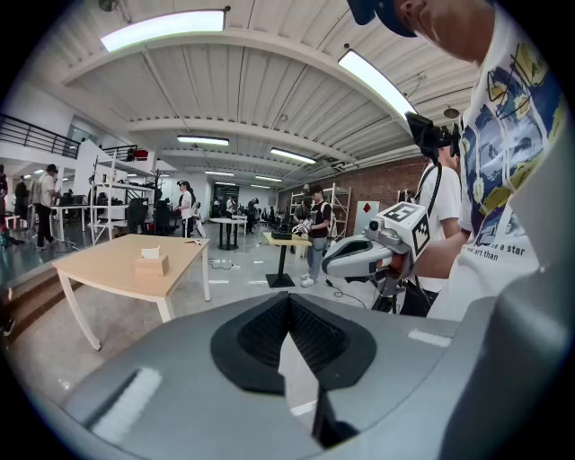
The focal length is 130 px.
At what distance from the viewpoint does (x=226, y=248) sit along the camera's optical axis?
3258 mm

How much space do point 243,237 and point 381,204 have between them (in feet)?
13.95

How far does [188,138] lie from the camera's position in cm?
220.2

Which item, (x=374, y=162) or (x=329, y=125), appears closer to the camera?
(x=329, y=125)

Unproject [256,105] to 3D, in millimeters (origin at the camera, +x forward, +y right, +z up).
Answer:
(1809, -502, 2076)

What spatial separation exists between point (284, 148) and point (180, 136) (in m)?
2.63

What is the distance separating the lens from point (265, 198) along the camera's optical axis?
5689mm

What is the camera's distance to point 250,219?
524.0 centimetres

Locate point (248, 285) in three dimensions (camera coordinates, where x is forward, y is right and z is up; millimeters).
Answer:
(1878, -558, -856)

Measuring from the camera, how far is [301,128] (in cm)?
242.5

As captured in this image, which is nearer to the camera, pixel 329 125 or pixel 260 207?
pixel 329 125

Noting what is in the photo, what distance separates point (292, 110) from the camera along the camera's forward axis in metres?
1.90

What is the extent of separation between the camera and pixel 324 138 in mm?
2719

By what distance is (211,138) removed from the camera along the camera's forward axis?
234.0 centimetres

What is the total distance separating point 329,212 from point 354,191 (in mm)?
2346

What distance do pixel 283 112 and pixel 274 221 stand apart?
406.4cm

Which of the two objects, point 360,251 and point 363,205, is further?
point 363,205
